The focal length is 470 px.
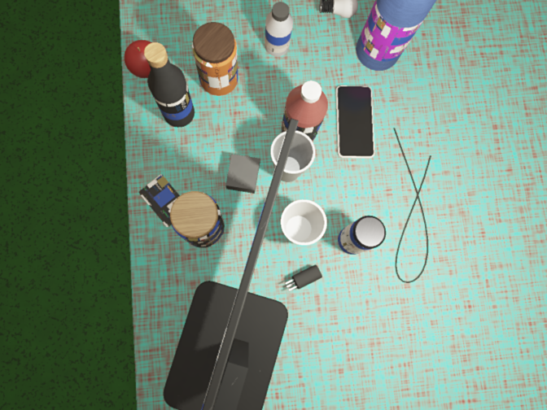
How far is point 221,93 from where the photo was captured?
0.89 m

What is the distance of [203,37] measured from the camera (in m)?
0.77

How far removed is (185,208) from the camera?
0.71m

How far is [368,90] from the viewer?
2.997 ft

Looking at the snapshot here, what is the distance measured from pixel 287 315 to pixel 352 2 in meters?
0.60

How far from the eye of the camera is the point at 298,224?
0.86 m

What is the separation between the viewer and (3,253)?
55.99 inches

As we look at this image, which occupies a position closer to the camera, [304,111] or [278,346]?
[304,111]

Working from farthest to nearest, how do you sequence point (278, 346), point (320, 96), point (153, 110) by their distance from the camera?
point (153, 110)
point (278, 346)
point (320, 96)

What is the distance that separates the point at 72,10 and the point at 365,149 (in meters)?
1.21

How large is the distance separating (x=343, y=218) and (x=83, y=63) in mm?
1113

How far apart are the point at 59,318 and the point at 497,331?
1178 mm

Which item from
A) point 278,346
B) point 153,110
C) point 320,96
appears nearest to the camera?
point 320,96

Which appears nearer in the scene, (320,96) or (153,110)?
(320,96)

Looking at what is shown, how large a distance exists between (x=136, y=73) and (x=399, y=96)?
500 millimetres

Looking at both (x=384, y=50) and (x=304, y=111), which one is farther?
(x=384, y=50)

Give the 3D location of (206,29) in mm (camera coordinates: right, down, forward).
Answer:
(-110, -286, 772)

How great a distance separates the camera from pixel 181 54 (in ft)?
3.00

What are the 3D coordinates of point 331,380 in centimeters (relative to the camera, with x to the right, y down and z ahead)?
(10.1, 30.5, 82.4)

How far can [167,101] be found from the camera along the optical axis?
2.511ft

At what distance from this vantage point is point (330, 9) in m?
0.92

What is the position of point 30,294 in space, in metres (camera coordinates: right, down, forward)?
(-0.723, 0.268, 1.405)

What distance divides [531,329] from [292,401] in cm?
45.0
